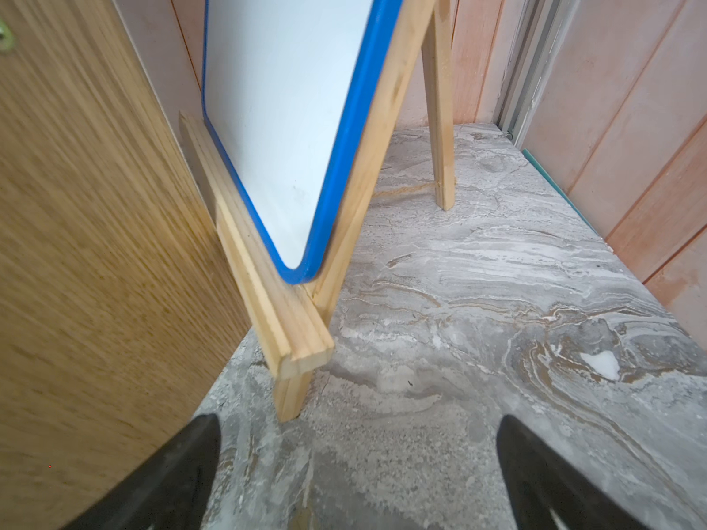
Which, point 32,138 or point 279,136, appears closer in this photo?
point 32,138

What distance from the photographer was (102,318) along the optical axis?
0.387ft

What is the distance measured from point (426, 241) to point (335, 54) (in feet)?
0.659

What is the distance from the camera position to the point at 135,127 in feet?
0.368

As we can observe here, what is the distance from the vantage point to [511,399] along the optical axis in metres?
0.178

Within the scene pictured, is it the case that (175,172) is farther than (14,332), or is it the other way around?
(175,172)

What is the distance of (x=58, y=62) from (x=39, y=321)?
0.077 m

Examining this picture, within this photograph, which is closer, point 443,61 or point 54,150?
point 54,150

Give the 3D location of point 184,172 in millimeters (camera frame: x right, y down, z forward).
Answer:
(-76, -39, 135)

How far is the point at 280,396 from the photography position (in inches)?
6.33

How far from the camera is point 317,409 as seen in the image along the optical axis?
0.586 ft

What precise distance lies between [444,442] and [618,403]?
0.358 feet

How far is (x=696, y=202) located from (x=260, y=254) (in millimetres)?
336

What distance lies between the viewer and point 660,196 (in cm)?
25.8

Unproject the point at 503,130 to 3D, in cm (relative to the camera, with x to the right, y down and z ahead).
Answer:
(21.8, -18.4, 42.5)

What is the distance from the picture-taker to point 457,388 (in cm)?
18.3

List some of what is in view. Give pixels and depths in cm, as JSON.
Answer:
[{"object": "whiteboard", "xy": [282, 114], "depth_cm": 12.0}]

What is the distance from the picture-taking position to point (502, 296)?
227mm
